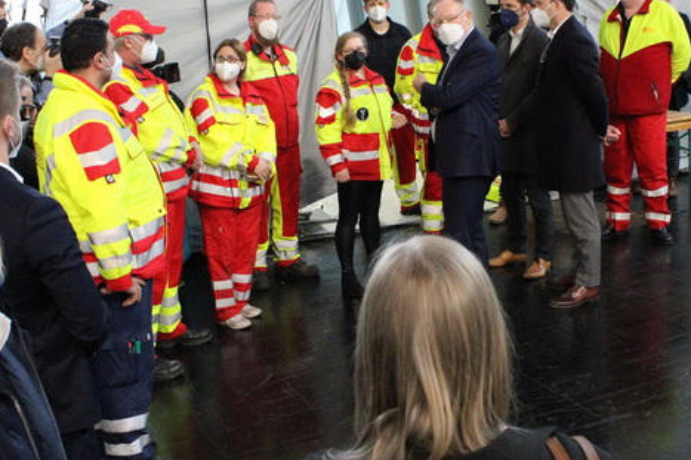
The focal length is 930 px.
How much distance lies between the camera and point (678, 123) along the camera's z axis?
7.51 m

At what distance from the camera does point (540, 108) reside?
225 inches

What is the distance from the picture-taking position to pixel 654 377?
454cm

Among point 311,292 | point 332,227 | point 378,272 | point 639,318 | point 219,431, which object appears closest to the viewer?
point 378,272

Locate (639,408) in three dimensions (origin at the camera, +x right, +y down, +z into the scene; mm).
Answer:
(1344, 817, 4219)

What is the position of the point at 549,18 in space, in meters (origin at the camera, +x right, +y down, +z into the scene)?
(1.24, -1.29, 5.58)

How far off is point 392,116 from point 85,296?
392cm

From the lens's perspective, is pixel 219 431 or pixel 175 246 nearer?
pixel 219 431

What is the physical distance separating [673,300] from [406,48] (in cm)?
263

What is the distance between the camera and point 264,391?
473 centimetres

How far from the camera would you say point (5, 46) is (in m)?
5.41

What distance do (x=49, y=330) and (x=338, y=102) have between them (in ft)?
11.4

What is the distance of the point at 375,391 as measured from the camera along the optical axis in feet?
4.83

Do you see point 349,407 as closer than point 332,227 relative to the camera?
Yes

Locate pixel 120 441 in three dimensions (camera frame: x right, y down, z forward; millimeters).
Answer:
(-877, 826, 3709)

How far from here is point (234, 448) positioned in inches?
163

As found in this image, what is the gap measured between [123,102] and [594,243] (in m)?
2.86

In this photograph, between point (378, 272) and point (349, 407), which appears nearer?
point (378, 272)

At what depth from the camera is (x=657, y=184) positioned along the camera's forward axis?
268 inches

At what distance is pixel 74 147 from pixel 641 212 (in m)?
5.65

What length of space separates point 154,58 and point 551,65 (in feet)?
7.68

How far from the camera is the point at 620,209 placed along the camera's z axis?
7.06 m

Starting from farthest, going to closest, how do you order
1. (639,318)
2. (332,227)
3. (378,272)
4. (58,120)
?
(332,227), (639,318), (58,120), (378,272)
